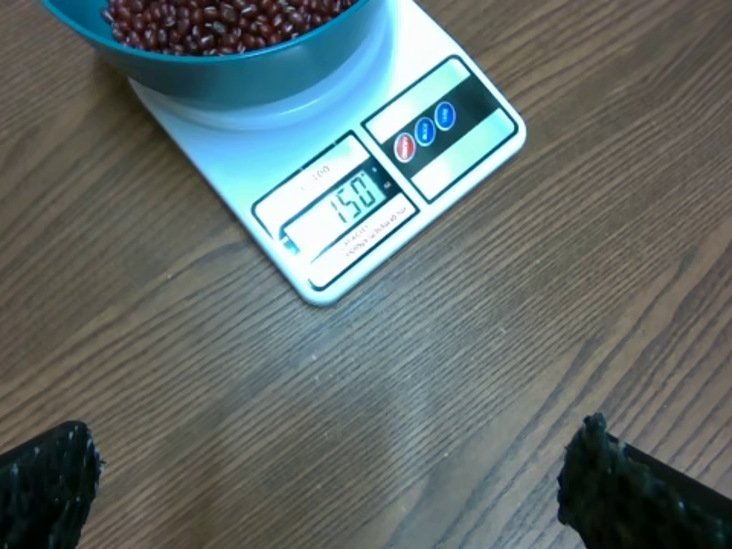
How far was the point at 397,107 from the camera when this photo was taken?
262 millimetres

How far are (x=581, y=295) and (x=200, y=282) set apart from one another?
0.201m

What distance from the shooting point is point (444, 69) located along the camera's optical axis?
0.269 meters

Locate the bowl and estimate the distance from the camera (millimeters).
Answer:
[244,77], 188 millimeters

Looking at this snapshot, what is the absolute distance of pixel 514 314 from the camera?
0.859ft

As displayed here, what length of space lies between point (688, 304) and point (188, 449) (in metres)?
0.268

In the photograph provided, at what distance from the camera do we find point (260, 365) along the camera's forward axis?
0.813ft

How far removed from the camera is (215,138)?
251 mm

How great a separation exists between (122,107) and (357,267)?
16.7 centimetres

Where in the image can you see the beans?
(215, 19)

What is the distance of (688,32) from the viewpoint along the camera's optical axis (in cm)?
30.9

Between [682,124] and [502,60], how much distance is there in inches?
4.31

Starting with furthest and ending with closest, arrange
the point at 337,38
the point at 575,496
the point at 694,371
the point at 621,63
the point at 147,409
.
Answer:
the point at 621,63 → the point at 694,371 → the point at 147,409 → the point at 337,38 → the point at 575,496

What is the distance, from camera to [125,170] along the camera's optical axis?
0.268m

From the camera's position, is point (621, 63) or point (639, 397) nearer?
point (639, 397)

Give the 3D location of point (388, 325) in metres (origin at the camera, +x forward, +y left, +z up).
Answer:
(0.257, -0.011, -0.026)

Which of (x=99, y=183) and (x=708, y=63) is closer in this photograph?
(x=99, y=183)

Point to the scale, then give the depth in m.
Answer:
(461, 130), 0.265 m

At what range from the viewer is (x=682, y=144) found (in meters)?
0.291

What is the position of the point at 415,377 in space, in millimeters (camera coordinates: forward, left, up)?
(251, -25, -52)
